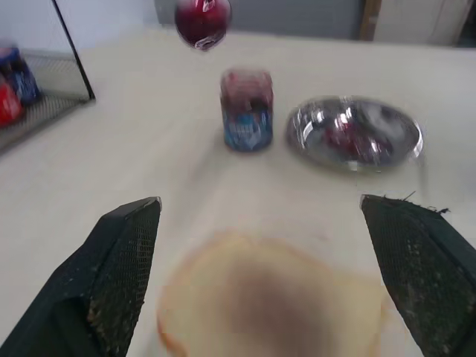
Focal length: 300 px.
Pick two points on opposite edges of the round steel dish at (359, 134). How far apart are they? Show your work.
Actual size ≈ 14.0 cm
Edges: (289, 119), (422, 148)
Apparent size = √((422 - 289)² + (148 - 119)²) = 136 px
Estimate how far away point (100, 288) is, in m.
0.060
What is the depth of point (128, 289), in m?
0.073
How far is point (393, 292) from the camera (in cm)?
8.3
